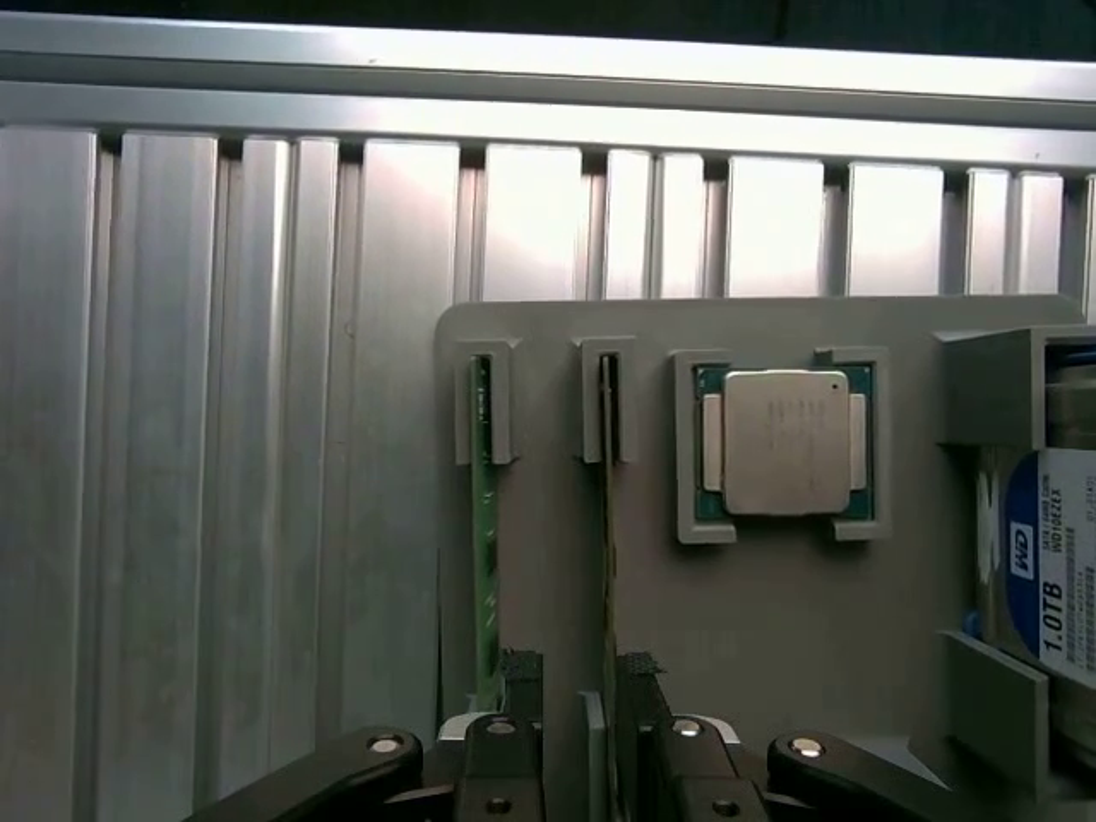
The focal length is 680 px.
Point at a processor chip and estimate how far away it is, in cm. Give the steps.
Position in the image: (785, 418)
Opposite edges: (787, 370), (787, 514)
Span in pixels = 514 - 370 = 144 px
True span ~ 4.2 cm
Depth = focal length * true span / span in pixels = 680 * 4.2 / 144 = 19.8 cm
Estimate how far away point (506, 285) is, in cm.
21.9
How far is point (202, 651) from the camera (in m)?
0.219
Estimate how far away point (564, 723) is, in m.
0.211
